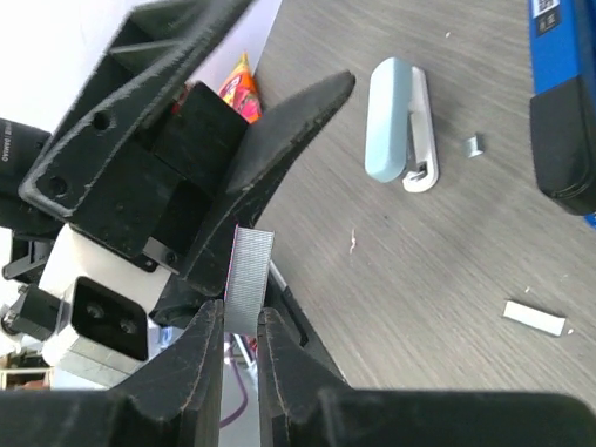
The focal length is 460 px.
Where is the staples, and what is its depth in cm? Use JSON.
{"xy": [250, 276], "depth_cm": 15.3}
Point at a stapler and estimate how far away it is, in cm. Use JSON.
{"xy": [576, 59], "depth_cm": 23.0}
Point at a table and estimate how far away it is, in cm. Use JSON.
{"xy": [459, 246], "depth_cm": 33.5}
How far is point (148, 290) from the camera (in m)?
0.237
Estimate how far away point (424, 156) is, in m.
0.355
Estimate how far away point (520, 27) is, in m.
0.307
